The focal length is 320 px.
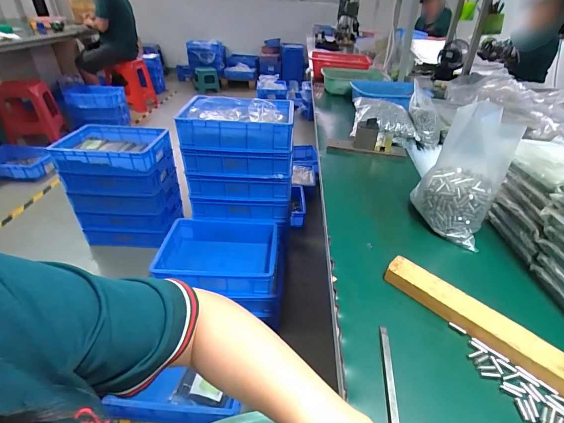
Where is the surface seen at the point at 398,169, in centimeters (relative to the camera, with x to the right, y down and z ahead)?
(30.8, -11.0, 80.9)

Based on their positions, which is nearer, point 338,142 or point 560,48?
point 338,142

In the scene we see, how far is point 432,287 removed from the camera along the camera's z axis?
0.414 meters

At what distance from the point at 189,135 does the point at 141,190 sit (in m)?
0.469

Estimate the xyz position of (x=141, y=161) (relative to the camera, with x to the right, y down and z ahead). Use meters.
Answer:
(-0.572, -0.203, 1.338)

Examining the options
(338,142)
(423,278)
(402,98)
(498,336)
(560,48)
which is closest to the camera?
(498,336)

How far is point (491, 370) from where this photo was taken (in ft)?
1.115

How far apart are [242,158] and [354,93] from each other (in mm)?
488

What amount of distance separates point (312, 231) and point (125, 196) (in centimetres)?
102.2

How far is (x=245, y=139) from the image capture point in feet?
3.692

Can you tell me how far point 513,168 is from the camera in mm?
494

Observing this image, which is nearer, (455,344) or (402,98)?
(455,344)

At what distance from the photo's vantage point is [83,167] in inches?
54.77

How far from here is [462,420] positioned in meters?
0.301

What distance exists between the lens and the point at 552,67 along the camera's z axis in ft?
5.586

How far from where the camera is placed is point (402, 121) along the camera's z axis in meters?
0.854

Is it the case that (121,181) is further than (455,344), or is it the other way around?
(121,181)

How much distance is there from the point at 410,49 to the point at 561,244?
1505 mm

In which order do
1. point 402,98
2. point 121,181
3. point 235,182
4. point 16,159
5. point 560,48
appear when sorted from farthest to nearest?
point 16,159
point 560,48
point 121,181
point 235,182
point 402,98

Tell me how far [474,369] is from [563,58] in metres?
2.176

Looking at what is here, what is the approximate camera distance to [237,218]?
1301 mm

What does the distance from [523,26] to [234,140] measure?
1640mm

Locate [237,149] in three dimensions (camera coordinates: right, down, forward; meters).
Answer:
(-0.154, -0.222, 1.133)
